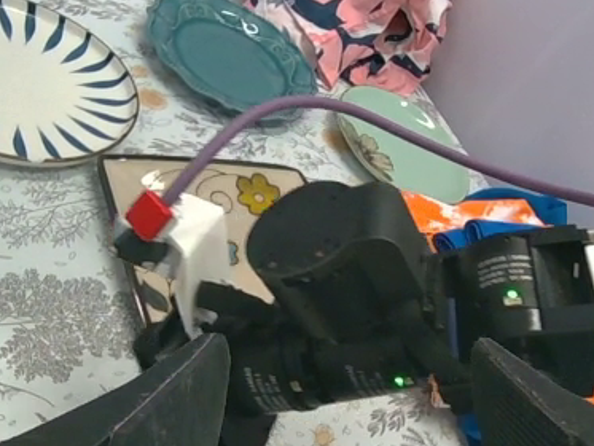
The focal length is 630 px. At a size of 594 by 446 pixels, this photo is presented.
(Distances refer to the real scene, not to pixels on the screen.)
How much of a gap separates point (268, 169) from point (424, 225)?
17.3 cm

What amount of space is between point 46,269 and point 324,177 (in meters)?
0.323

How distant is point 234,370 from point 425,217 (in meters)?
0.386

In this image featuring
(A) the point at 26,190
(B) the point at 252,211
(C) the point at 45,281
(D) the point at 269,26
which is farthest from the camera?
(D) the point at 269,26

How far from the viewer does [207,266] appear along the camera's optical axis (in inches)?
13.05

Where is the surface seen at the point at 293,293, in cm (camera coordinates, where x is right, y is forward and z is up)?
(-0.1, 26.6, -3.0)

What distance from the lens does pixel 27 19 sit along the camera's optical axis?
0.611 meters

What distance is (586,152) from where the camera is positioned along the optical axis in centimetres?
79.9

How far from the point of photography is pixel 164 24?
0.700 meters

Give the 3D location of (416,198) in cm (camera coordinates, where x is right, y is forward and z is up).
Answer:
(13.2, 68.4, 2.7)

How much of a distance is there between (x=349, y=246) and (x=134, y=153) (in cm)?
37.7

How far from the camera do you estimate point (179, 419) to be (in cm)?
11.4

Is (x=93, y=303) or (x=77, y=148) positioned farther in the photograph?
(x=77, y=148)

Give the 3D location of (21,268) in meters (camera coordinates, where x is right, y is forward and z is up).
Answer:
(-0.195, 0.460, -0.033)

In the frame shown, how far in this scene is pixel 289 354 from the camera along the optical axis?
1.042 feet

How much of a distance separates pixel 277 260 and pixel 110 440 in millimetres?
180

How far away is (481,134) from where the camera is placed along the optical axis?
0.921 m

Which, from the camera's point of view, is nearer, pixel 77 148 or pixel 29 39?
pixel 77 148

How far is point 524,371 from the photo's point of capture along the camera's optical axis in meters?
0.114

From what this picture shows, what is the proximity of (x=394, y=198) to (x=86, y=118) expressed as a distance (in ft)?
1.262

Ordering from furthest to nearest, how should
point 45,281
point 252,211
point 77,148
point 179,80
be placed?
point 179,80 > point 252,211 > point 77,148 > point 45,281

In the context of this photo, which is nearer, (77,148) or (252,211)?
(77,148)

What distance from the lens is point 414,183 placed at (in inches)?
30.29
